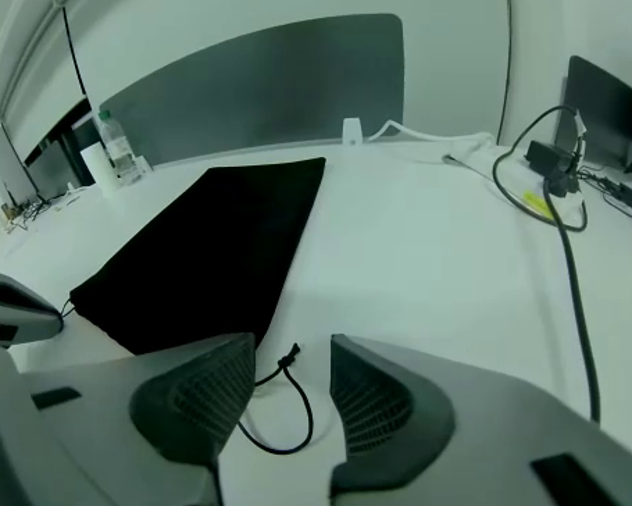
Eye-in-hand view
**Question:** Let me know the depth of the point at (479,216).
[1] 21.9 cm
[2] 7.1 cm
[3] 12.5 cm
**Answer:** 1

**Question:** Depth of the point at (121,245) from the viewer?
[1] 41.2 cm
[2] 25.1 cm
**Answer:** 2

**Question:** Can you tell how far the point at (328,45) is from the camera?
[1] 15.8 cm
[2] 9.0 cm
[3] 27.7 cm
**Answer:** 3

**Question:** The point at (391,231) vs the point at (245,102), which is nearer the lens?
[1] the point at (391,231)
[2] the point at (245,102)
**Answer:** 1

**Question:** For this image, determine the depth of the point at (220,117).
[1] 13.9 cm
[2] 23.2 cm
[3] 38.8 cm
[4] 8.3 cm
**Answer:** 3

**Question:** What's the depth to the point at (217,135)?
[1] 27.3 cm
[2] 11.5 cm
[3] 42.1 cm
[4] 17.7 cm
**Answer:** 3

